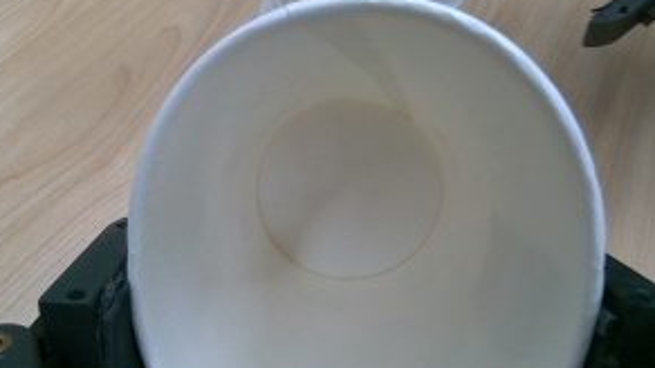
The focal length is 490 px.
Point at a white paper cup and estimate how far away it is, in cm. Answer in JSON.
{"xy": [368, 218], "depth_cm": 11.5}
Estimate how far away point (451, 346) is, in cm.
9.2
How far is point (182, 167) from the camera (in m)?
0.083
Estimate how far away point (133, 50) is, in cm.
26.4
